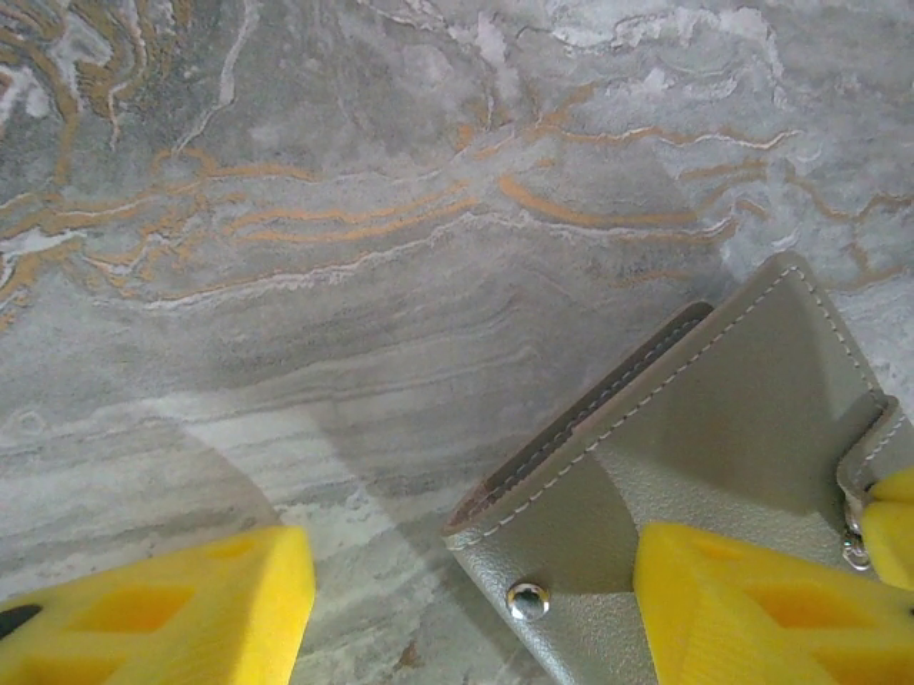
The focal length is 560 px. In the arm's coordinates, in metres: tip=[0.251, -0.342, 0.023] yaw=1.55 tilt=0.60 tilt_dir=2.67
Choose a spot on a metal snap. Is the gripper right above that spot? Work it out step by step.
Metal snap: pixel (529, 600)
Where the gripper would land: (471, 554)
Offset right in the image ≈ 0.007 m
Offset up in the image ≈ -0.006 m
Image right, in the arm's axes = (cos(yaw), sin(yaw)) = (cos(1.55), sin(1.55)) = (0.021, 1.000)
Image up, in the arm's axes = (-sin(yaw), cos(yaw)) = (-1.000, 0.021)
Move = offset right × image right + offset up × image up = 0.007 × (0.021, 1.000) + (-0.006) × (-1.000, 0.021) = (0.006, 0.007) m
Goal = tip + move = (0.251, -0.342) + (0.006, 0.007) = (0.257, -0.335) m
Distance to move = √(0.006² + 0.007²) = 0.009 m
Lined up (within 0.02 m)? 0.009 < 0.02, so yes
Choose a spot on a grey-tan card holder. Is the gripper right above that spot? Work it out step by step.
Grey-tan card holder: pixel (721, 431)
Where the gripper would land: (471, 554)
Offset right in the image ≈ 0.042 m
Offset up in the image ≈ 0.020 m
Image right, in the arm's axes = (cos(yaw), sin(yaw)) = (cos(1.55), sin(1.55)) = (0.021, 1.000)
Image up, in the arm's axes = (-sin(yaw), cos(yaw)) = (-1.000, 0.021)
Move = offset right × image right + offset up × image up = 0.042 × (0.021, 1.000) + 0.020 × (-1.000, 0.021) = (-0.019, 0.042) m
Goal = tip + move = (0.251, -0.342) + (-0.019, 0.042) = (0.232, -0.300) m
Distance to move = √((-0.019)² + 0.042²) = 0.046 m
Lined up (within 0.02 m)? 0.046 ≥ 0.02, so no
